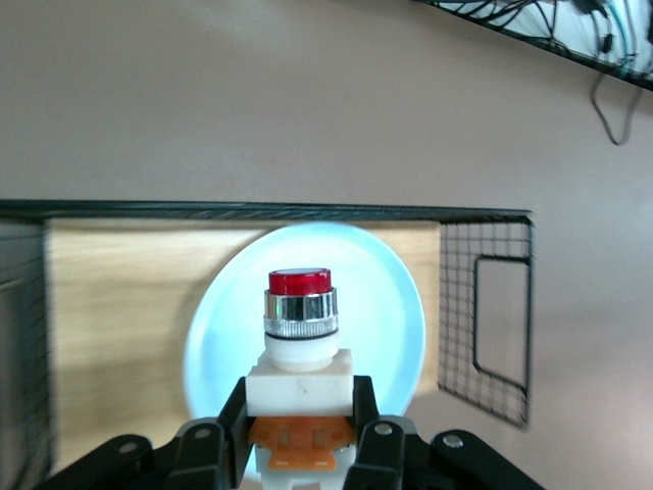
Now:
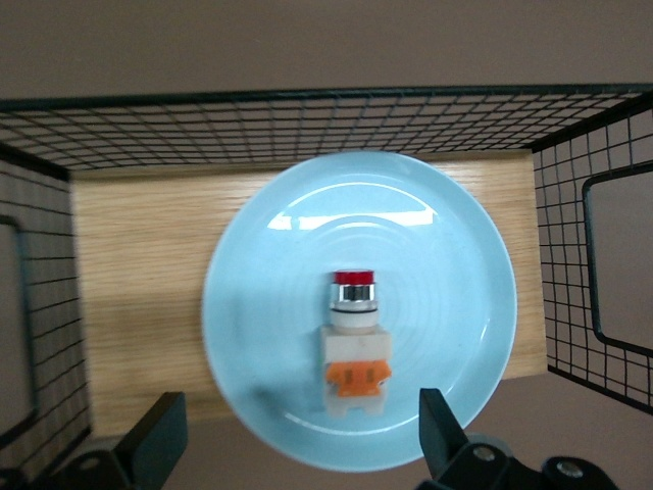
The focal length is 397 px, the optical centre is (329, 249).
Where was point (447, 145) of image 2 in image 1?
[385, 220]
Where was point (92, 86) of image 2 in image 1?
[25, 102]
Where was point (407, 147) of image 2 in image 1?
[356, 220]
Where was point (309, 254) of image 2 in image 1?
hidden
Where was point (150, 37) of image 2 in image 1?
[98, 62]
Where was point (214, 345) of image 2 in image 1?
[195, 385]
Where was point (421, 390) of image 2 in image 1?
on the gripper
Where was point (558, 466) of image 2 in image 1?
on the gripper
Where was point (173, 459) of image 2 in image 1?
on the gripper
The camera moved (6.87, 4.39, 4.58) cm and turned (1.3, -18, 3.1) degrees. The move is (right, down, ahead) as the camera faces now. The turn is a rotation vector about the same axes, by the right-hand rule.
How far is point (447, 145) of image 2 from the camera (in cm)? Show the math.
Same point in image 1: (385, 220)
Lens distortion: small
Without the rotation = (385, 220) rotated by (-1.3, 18, -3.1) degrees = (521, 220)
Shift in y = 220 − 145 = 75 px
Pixels from centre = 220 − 249 = -29 px
Depth = (focal length × move down − pixels from centre × move ahead) / shift = (397 × 4.39 − (-29) × 4.58) / 75 = (1742.83 − (-132.82)) / 75 = 1875.65 / 75 = 25.0 cm
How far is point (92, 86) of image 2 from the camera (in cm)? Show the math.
Same point in image 1: (25, 102)
Lens distortion: small
Without the rotation = (25, 102) rotated by (-1.3, 18, -3.1) degrees = (185, 146)
Shift in x = 185 − 92 = 93 px
Pixels from centre = 185 − 329 = -144 px
Depth = (focal length × move right − pixels from centre × move ahead) / shift = (397 × 6.87 − (-144) × 4.58) / 93 = (2727.39 − (-659.52)) / 93 = 3386.91 / 93 = 36.4 cm
